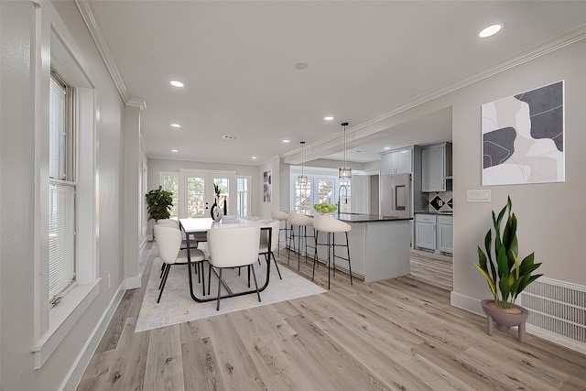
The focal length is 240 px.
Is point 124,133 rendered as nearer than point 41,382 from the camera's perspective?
No

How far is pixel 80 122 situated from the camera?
1835 millimetres

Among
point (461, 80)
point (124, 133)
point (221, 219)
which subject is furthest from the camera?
point (221, 219)

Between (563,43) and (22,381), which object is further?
(563,43)

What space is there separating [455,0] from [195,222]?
3.83 meters

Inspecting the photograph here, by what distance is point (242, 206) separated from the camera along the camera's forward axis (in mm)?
8750

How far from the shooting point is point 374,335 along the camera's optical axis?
2.12 metres

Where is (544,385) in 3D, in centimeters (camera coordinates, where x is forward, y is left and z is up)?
(156, -161, -121)

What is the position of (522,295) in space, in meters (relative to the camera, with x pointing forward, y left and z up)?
(2.25, -2.11, -0.92)

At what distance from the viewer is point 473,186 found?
8.50 feet

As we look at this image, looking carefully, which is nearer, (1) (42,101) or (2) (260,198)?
(1) (42,101)

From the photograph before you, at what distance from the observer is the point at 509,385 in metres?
1.55

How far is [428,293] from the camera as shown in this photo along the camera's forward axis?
3.10 meters

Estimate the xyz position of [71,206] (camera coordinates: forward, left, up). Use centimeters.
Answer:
(180, 163, -8)

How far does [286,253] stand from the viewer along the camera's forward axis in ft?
17.8

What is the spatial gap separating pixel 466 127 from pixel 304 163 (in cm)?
478

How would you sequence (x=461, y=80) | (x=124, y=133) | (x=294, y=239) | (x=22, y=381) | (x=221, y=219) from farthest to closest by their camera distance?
(x=294, y=239) > (x=221, y=219) > (x=124, y=133) > (x=461, y=80) > (x=22, y=381)

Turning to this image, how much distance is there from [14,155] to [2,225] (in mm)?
277

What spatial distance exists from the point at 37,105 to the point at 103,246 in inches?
56.3

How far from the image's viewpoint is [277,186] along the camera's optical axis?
6.97m

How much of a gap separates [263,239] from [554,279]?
3342mm

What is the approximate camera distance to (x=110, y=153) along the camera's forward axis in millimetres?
2383

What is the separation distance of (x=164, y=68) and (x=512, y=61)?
3.32 meters
